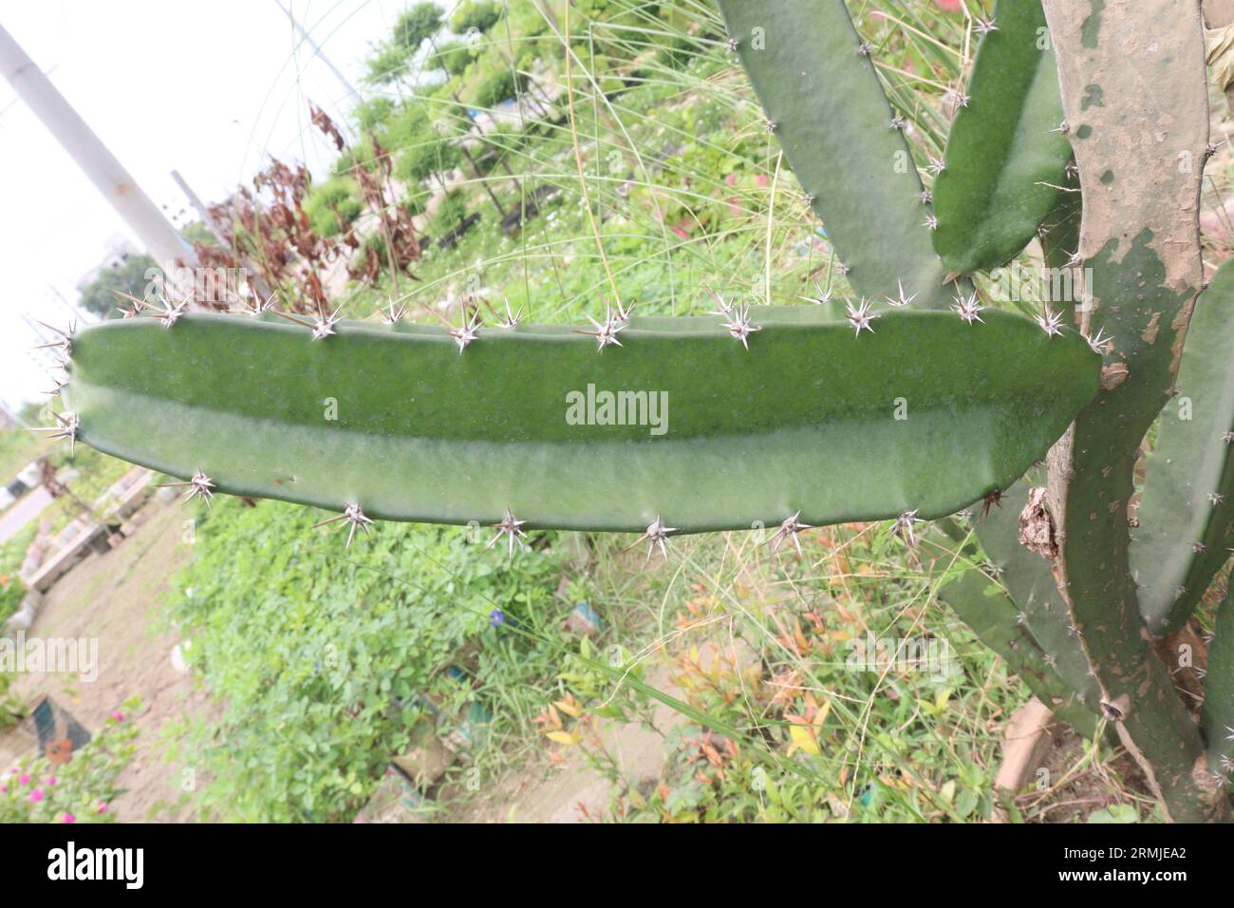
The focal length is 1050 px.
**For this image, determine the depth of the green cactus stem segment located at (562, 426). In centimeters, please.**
34.8 cm

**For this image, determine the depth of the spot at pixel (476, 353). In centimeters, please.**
34.1 cm

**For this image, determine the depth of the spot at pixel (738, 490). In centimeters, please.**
34.8 cm

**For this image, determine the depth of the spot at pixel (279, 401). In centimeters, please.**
34.5 cm

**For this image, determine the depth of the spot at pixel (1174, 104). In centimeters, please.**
34.3 cm

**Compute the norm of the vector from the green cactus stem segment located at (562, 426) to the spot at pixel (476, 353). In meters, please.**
0.037 m

